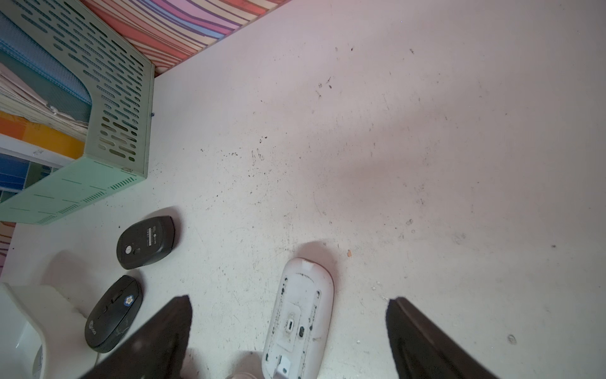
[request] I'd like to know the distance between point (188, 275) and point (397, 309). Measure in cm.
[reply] 27.6
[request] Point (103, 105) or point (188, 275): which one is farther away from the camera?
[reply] point (103, 105)
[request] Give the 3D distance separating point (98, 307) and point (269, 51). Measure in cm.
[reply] 43.2
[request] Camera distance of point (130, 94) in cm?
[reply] 39.1
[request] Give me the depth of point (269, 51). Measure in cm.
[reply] 34.0
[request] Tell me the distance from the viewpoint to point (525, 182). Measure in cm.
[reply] 17.8
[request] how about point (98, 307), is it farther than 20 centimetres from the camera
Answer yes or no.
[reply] Yes
